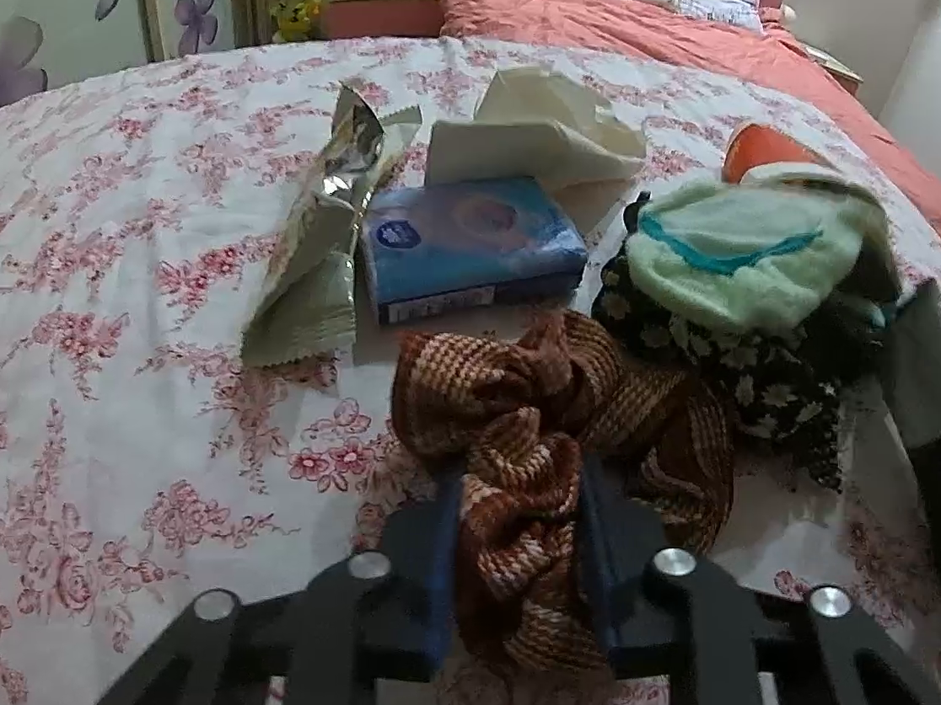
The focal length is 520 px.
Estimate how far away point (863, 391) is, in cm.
17.9
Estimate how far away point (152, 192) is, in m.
0.197
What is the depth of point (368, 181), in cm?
16.4
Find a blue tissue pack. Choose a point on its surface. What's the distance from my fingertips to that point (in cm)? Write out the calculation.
Where the fingertips would meet: pixel (521, 480), depth ≈ 13.1 cm
Blue tissue pack: pixel (463, 243), depth ≈ 16.6 cm
Ahead = object depth − fingertip depth = 16.6 − 13.1 = 3.5 cm
Right of the fingertips ≈ -1.9 cm
Down from the fingertips ≈ -6.8 cm
Straight-line distance = √(ahead² + right² + down²) = √(3.5² + (-1.9)² + (-6.8)²) = 7.9 cm
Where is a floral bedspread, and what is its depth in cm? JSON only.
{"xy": [172, 461], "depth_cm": 12.3}
